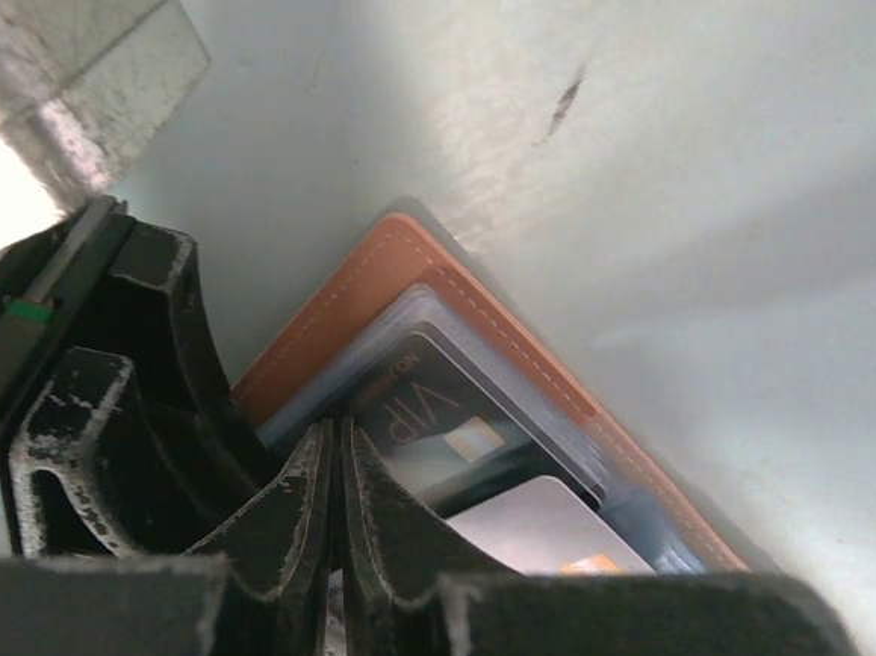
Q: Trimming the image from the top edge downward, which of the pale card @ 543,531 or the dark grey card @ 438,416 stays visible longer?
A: The pale card
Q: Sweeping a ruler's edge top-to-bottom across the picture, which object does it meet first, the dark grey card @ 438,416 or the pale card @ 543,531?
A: The dark grey card
